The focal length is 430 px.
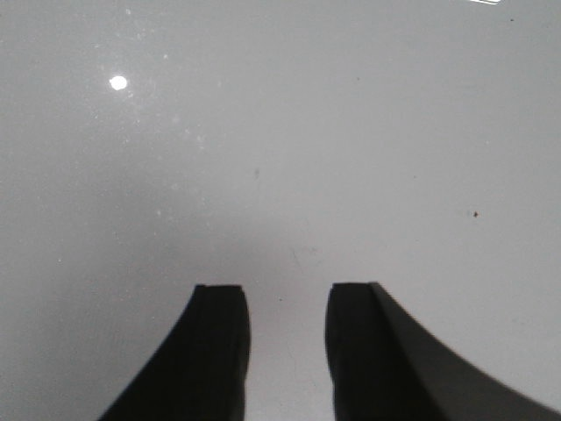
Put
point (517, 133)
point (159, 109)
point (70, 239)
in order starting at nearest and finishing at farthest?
point (70, 239)
point (159, 109)
point (517, 133)

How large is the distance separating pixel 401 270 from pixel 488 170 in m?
0.101

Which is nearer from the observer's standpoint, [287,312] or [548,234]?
[287,312]

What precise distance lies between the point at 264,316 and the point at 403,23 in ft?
0.798

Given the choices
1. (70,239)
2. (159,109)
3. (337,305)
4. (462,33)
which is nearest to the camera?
(337,305)

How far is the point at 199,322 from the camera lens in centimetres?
9.3

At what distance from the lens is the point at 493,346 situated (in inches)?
10.57

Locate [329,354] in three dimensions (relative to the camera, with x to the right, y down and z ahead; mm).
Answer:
(13, 38, 106)

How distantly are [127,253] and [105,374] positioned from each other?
0.066 meters

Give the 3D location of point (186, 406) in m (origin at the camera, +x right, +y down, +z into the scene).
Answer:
(-0.015, 0.033, 0.071)

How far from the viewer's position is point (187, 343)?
0.087m

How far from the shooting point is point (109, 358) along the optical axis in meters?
0.236

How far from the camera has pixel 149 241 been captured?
0.257 meters

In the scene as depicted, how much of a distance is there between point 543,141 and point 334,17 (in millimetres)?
179

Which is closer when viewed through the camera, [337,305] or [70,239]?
[337,305]

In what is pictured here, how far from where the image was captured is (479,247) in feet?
0.942

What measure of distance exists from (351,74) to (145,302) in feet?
0.683

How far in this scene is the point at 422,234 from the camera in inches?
11.18

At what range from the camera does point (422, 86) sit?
320 mm

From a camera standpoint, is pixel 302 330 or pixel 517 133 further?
pixel 517 133

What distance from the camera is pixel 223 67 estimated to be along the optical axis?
0.300 meters

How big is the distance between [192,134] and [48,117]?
0.088 metres

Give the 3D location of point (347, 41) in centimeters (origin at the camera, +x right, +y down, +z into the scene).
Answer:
(5.2, -11.8, 32.2)
